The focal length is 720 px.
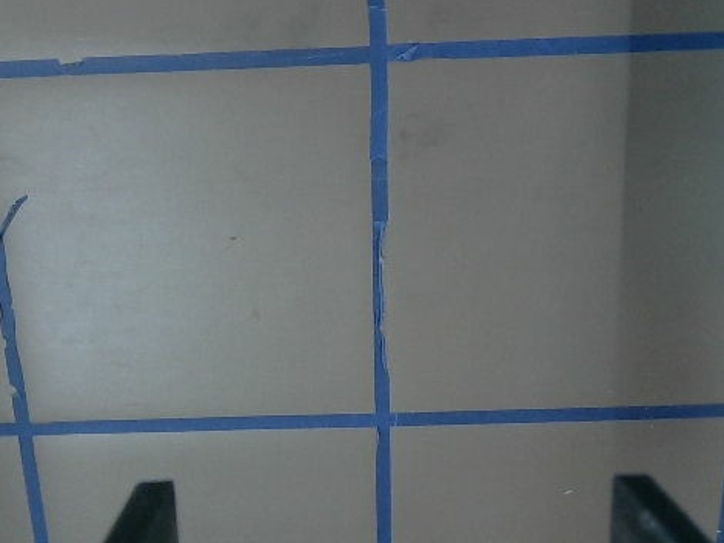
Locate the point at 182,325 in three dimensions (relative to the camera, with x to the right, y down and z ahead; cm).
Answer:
(-11.9, 3.6, 47.2)

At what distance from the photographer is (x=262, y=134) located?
0.43m

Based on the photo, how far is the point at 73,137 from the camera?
1.421 feet

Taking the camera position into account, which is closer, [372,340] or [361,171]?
[361,171]

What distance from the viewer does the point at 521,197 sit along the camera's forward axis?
450mm

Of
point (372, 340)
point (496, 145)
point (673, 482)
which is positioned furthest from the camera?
point (673, 482)

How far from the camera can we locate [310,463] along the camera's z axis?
50.4 centimetres

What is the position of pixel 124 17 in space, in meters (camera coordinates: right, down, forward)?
(-0.141, -0.150, 0.412)

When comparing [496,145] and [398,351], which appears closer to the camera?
[496,145]

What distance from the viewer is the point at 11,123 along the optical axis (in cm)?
43.0

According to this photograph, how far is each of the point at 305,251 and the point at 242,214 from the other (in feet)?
0.15

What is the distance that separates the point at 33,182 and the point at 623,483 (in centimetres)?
40.5

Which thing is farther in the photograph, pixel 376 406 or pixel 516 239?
pixel 376 406

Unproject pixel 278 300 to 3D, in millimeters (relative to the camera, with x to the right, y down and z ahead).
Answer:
(-55, 19, 468)

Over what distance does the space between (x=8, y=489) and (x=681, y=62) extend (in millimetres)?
528

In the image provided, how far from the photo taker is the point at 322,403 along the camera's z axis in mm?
490

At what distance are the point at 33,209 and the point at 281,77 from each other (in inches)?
7.06

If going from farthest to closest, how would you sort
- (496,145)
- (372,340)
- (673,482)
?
(673,482)
(372,340)
(496,145)

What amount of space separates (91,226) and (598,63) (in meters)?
0.33

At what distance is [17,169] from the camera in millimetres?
439

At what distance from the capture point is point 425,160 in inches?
17.39

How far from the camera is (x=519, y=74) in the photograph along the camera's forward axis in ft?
1.40

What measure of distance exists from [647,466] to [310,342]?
0.25 metres
